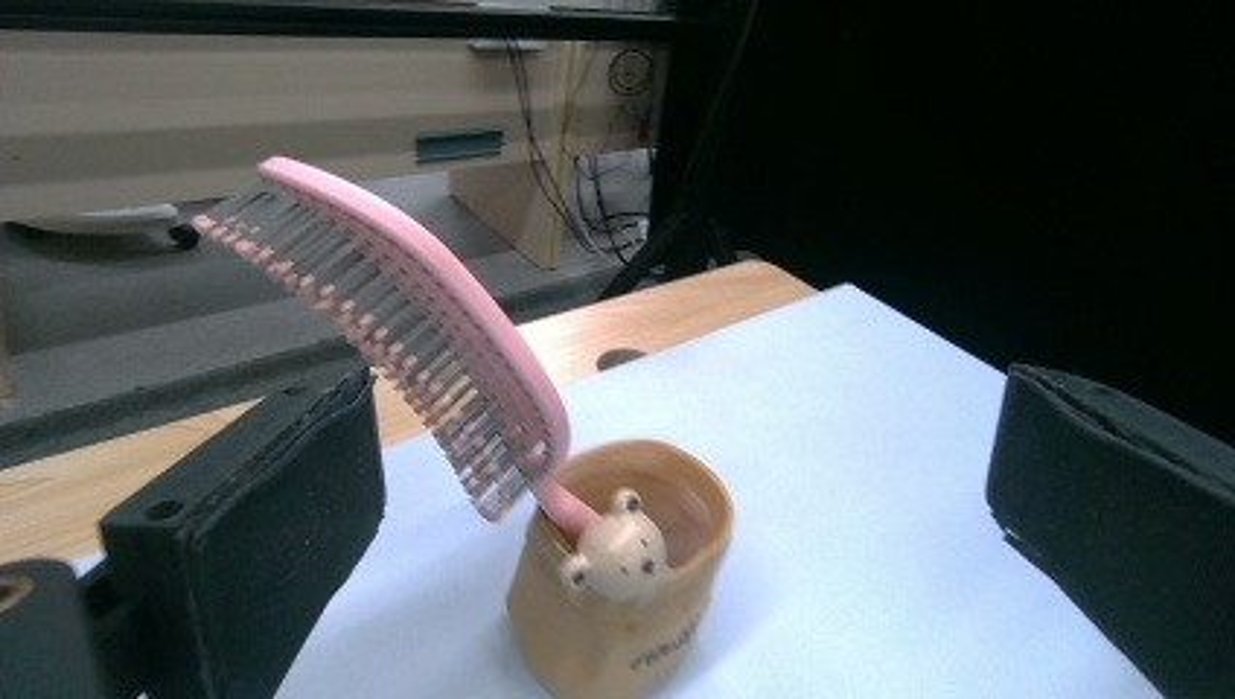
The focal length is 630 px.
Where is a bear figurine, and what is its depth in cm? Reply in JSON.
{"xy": [616, 566], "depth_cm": 19.3}
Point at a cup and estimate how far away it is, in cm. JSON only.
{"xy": [601, 648], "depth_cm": 22.5}
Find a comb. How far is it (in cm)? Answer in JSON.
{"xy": [316, 231], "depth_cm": 15.0}
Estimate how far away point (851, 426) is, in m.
0.421
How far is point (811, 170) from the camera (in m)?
1.486
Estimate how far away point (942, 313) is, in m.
1.311
